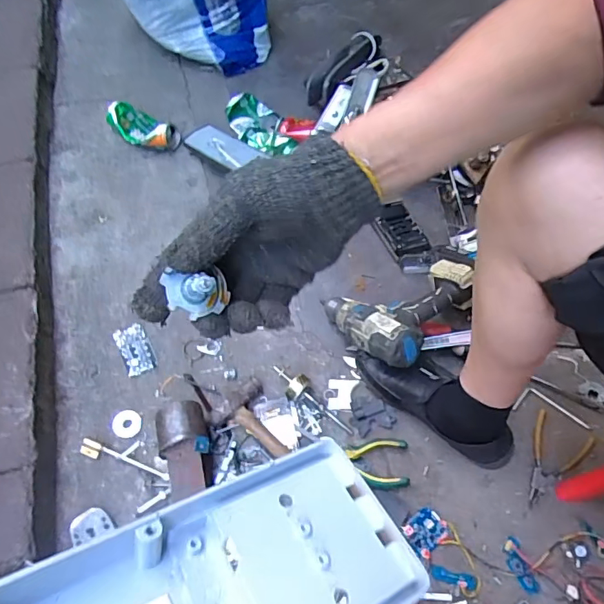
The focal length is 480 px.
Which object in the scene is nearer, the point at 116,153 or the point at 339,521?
the point at 339,521

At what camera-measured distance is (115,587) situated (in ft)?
0.665

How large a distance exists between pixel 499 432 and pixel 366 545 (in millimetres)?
493

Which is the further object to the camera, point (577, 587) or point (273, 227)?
point (577, 587)

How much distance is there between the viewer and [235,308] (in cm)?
31.3

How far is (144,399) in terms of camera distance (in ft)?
2.713

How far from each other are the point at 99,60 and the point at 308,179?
1.276m

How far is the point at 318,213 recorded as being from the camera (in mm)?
309

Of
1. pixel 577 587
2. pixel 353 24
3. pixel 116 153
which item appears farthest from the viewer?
pixel 353 24

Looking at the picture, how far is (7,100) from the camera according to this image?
1.083 metres

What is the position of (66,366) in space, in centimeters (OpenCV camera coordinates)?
(-41.3, 11.4, 84.8)

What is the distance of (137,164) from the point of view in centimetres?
109.3

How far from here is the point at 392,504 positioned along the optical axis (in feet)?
2.227

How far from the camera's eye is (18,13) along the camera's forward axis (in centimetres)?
126.5

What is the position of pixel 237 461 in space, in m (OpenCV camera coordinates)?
(-0.100, 0.245, 0.742)

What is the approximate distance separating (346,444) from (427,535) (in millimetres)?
171

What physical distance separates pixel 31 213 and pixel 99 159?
0.216 m

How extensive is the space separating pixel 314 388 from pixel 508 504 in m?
0.330

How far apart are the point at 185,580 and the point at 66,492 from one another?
64.4 cm

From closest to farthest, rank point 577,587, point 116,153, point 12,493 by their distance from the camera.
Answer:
1. point 577,587
2. point 12,493
3. point 116,153

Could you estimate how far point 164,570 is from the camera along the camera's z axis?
209 mm

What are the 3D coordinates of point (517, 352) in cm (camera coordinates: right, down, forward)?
(22.0, 5.2, 49.3)
